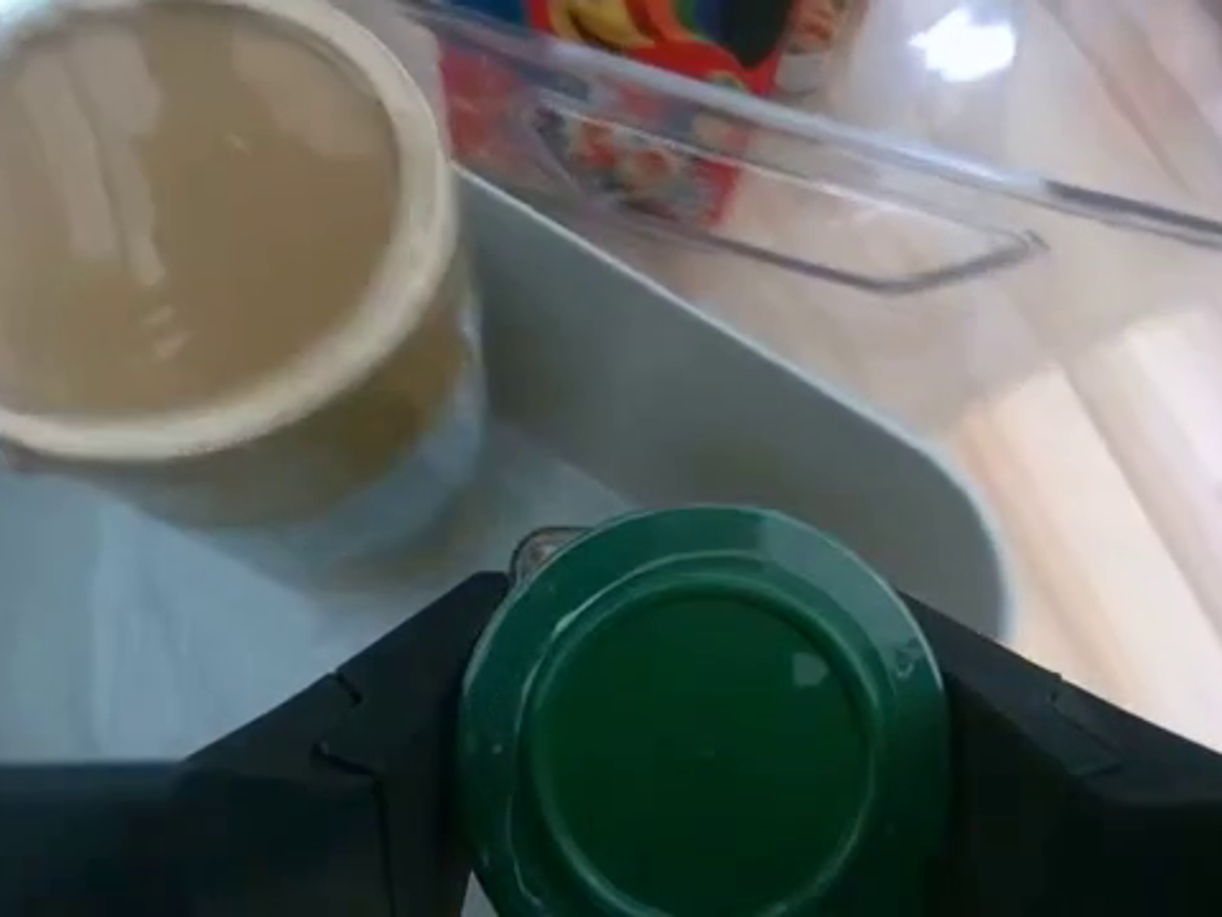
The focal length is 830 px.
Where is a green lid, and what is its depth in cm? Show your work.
Position in the image: (706, 714)
Opposite edges: (462, 711), (943, 711)
Span in the image = 943 - 462 = 481 px
Physical span ≈ 4.3 cm
Distance from the camera = focal length · physical span / span in the image = 830 · 4.3 / 481 = 7.4 cm
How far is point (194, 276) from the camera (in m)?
0.09
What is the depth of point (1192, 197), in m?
0.25
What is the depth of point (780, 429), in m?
0.14
